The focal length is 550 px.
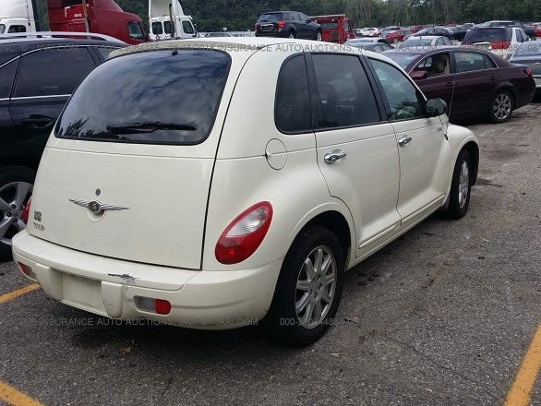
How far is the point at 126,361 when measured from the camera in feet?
10.4

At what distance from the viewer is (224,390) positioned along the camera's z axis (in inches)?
113

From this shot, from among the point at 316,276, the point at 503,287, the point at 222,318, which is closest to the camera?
the point at 222,318

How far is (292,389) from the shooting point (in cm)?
286

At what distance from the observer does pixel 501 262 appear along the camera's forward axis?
450 centimetres

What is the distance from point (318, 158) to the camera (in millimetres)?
3252

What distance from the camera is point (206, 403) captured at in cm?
276

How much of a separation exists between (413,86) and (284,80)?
6.26 ft

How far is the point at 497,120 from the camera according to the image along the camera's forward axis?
11575mm

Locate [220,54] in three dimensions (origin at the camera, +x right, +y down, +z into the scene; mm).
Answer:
(-287, -844, 3172)

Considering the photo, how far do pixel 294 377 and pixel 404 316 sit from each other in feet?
3.37

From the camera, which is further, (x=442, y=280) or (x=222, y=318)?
(x=442, y=280)

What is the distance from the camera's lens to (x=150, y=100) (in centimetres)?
312

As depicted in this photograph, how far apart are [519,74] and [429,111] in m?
8.12

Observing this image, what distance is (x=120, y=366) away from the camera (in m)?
3.11

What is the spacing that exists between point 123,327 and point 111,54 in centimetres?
180

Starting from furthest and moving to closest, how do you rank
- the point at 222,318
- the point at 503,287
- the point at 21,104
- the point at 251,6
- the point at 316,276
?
the point at 251,6 → the point at 21,104 → the point at 503,287 → the point at 316,276 → the point at 222,318

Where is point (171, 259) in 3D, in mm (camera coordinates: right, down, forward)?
(-494, 283, 2761)

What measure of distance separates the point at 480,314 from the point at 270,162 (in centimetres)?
181

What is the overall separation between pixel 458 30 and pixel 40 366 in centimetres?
4586

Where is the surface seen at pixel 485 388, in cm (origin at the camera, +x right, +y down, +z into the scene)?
(111, 96, 286)

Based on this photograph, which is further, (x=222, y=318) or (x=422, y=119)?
(x=422, y=119)
